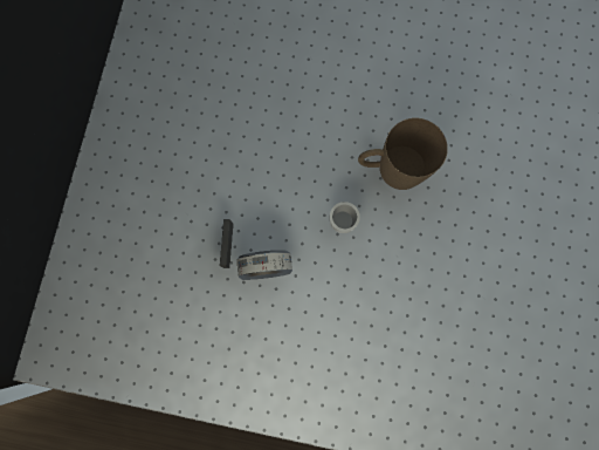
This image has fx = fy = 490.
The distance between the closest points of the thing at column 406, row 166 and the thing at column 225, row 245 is 23 cm.
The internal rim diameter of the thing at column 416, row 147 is 9 cm.
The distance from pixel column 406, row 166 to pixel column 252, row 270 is 32 cm.
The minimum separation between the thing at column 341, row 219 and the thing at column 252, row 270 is 8 cm.
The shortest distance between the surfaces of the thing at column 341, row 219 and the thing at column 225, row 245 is 16 cm.
